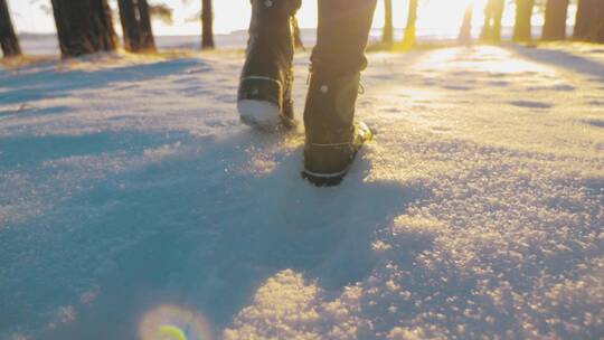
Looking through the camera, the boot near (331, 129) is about 0.923m away.
